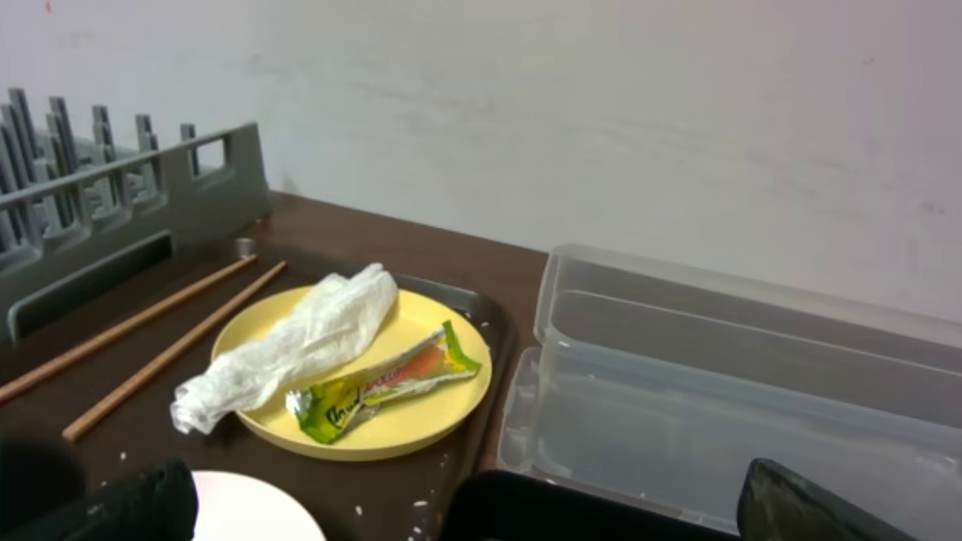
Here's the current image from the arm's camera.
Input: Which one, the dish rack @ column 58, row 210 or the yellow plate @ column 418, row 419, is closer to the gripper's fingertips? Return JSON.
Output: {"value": "yellow plate"}
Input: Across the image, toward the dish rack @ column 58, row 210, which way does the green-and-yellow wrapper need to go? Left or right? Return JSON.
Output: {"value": "left"}
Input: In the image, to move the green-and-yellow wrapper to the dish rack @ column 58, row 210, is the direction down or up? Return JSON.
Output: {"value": "up"}
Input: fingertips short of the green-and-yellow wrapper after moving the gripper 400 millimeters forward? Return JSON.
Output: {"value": false}
